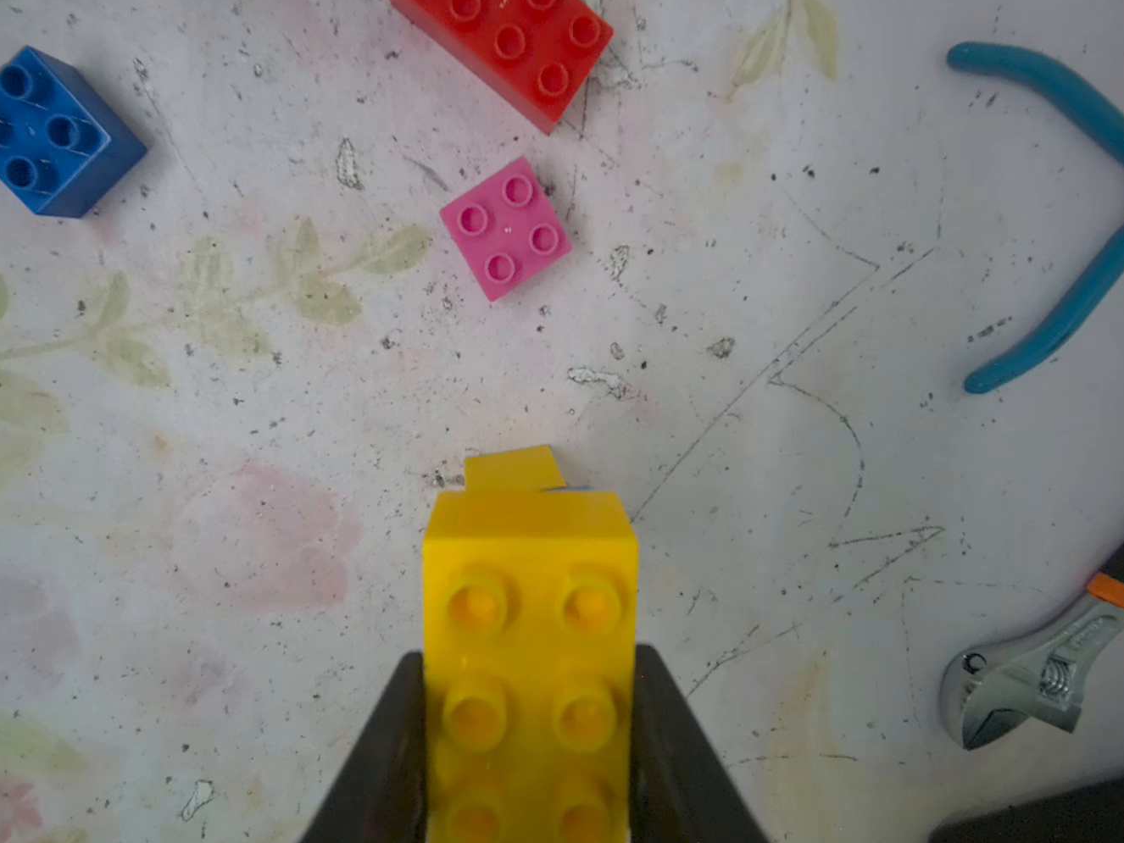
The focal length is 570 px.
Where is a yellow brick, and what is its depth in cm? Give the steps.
Location: (529, 557)
Edge pixels: (425, 682), (631, 682)
Span in the image = 631 - 425 = 206 px
Real span ~ 3.1 cm
Depth = focal length * real span / span in the image = 570 * 3.1 / 206 = 8.6 cm
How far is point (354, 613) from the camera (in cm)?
21.6
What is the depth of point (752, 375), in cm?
21.7
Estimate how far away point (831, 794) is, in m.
0.252
